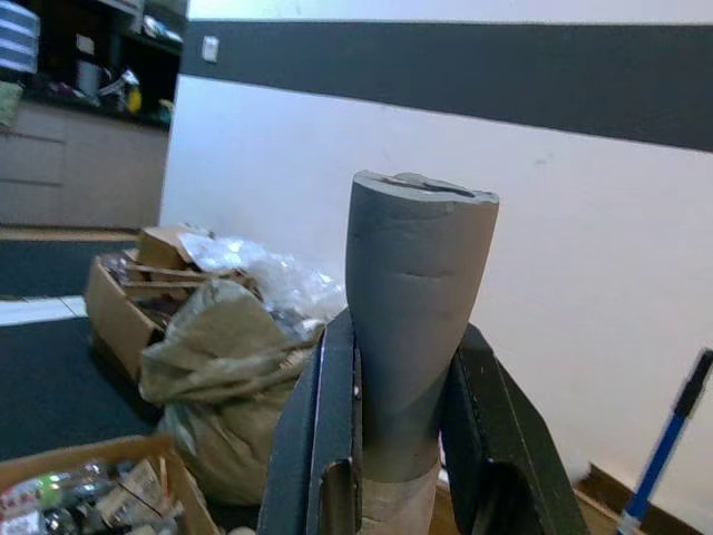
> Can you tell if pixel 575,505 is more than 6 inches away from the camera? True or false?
False.
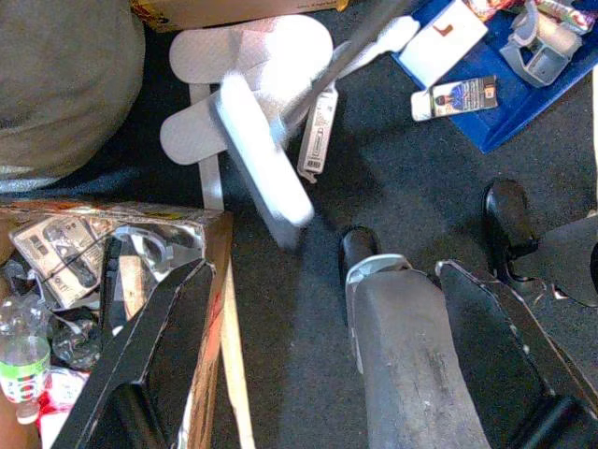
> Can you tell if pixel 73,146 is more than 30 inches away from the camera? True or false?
False.
